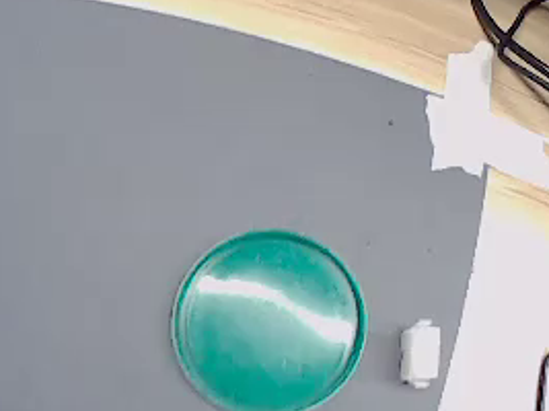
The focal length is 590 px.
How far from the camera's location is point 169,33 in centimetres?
30.5

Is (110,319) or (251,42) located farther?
(251,42)

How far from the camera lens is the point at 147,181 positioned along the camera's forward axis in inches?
11.01

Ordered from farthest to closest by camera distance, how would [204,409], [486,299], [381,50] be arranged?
[381,50] > [486,299] > [204,409]

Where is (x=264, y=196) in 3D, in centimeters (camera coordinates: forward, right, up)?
(28.3, -0.5, 0.4)

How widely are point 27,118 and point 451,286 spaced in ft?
0.774

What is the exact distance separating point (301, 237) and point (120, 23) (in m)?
0.157

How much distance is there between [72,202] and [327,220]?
0.408 ft

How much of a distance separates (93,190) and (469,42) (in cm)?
23.5

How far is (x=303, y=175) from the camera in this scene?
28.8cm

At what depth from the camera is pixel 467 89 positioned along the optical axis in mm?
316

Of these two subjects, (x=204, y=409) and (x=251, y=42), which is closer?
(x=204, y=409)

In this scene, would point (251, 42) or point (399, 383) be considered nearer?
point (399, 383)

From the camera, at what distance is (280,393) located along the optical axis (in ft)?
0.831

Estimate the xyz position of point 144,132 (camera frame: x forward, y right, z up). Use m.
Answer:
(0.287, -0.064, 0.037)

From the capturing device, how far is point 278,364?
10.13 inches

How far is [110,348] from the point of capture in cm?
25.5

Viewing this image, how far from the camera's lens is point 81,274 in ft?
0.864

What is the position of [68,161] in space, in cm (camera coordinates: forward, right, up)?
(27.9, -10.3, 2.3)

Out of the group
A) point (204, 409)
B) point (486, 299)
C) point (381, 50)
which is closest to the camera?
point (204, 409)

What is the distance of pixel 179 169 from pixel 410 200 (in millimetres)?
115

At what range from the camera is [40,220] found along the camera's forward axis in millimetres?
269

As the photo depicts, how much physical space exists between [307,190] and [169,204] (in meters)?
0.067
